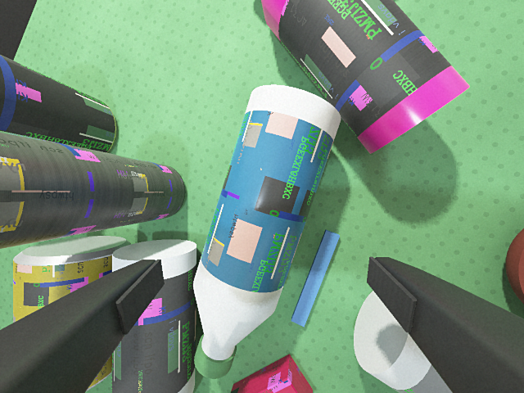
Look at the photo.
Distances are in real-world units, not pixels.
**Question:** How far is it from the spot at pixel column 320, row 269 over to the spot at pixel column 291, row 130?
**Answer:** 0.117 metres.

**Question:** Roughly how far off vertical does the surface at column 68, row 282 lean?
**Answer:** 45 degrees.

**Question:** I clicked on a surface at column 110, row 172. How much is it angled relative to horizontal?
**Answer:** 90 degrees.

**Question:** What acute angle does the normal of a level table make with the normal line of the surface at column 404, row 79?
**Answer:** 10 degrees.

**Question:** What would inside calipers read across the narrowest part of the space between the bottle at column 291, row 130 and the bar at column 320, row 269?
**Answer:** 0.025 metres.

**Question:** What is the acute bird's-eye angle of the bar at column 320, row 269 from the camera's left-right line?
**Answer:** 70 degrees.

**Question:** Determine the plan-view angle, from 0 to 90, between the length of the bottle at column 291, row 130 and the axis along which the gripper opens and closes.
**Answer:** 71 degrees.

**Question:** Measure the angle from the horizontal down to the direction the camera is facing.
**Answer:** 79 degrees.

